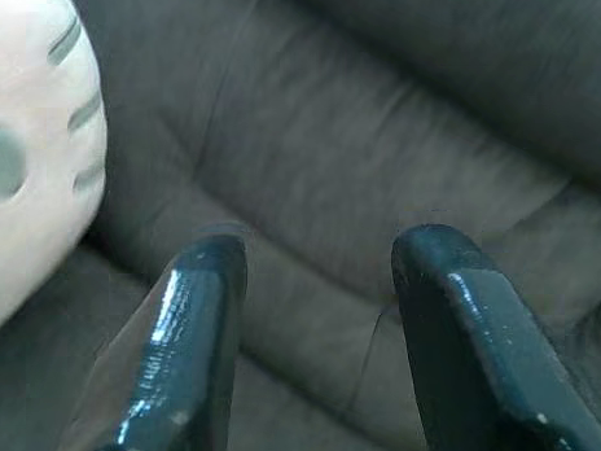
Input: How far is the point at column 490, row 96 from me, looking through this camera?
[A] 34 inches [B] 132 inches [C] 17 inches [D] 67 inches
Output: C
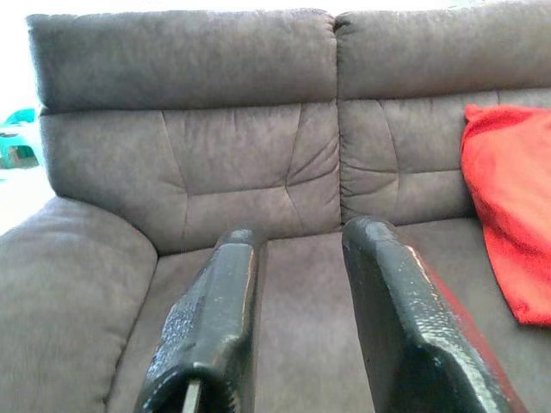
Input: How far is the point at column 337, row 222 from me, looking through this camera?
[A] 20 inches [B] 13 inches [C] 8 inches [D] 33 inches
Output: D
